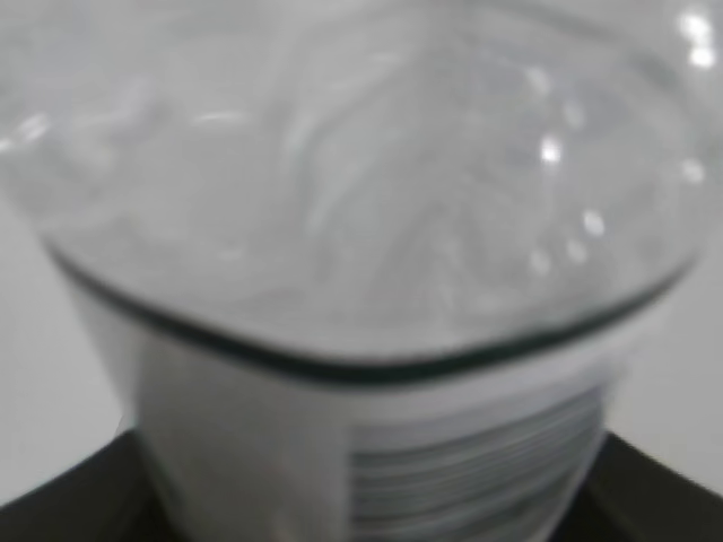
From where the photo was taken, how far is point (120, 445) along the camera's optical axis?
8.0 centimetres

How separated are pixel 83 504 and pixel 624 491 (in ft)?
0.212

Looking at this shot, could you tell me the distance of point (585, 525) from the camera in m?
0.066

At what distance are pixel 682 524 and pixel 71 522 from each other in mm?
67

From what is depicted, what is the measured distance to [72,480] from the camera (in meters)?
0.070

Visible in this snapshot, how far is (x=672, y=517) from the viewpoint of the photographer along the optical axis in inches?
2.44

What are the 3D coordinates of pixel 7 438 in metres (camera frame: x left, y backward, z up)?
(0.230, -0.360, -0.121)

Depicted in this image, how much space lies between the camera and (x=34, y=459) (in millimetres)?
383

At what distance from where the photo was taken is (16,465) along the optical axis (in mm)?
369

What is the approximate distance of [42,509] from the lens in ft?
0.211

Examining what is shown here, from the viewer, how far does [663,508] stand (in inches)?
2.53

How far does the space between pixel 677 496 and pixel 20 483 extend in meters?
0.424

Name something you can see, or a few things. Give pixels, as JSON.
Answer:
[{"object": "bottle", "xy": [362, 203]}]

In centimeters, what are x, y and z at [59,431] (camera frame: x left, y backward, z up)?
(22.0, -40.4, -13.1)
